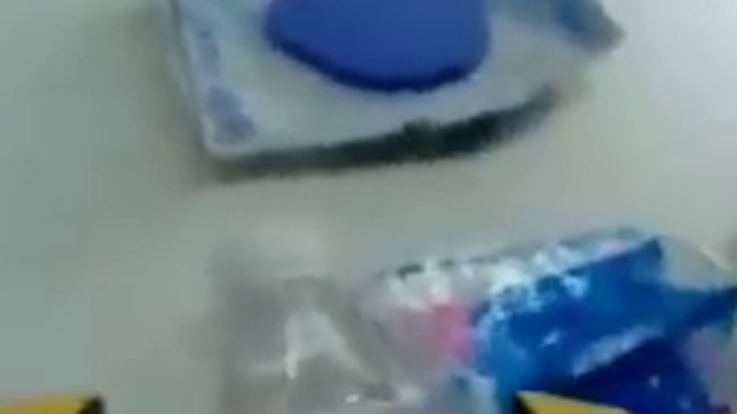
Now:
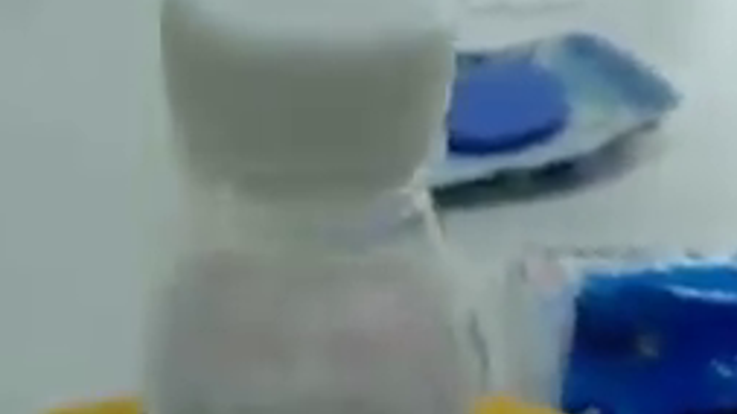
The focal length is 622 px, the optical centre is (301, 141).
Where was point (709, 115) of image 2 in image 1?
[638, 51]
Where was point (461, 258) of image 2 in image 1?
[352, 243]
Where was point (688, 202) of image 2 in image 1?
[618, 171]
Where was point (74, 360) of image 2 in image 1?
out of view
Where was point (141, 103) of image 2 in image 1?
out of view
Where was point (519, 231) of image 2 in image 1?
[425, 208]
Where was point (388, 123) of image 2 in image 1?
moved
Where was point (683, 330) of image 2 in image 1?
[621, 376]
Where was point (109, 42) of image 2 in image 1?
out of view
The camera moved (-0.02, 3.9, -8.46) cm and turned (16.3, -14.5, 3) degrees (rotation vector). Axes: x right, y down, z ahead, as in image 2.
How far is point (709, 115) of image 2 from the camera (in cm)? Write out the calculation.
Match in image 1: (638, 51)
Lens distortion: too large to triangulate
Depth by eye ≈ 36.0 cm
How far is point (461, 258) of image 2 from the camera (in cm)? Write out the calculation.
Match in image 1: (352, 243)
Lens distortion: small
Without the rotation = (352, 243) rotated by (-16.3, 14.5, -3) degrees = (543, 445)
Parallax in y = 445 - 258 = 187 px
Pixels from centre = 445 - 141 = 304 px
Depth = (focal length · move down - pixels from centre · move ahead) / parallax = (622 · 3.9 - 304 · (-8.46)) / 187 = (2425.8 - (-2571.84)) / 187 = 4997.64 / 187 = 26.7 cm
